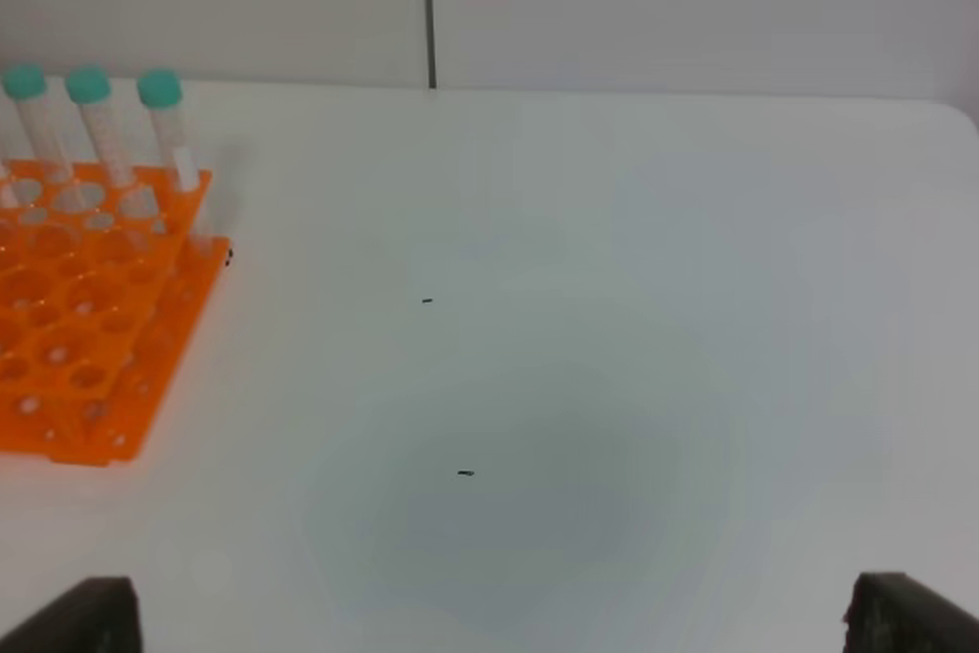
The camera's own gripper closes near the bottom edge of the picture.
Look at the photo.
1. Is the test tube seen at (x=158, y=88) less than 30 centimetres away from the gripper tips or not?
Nope
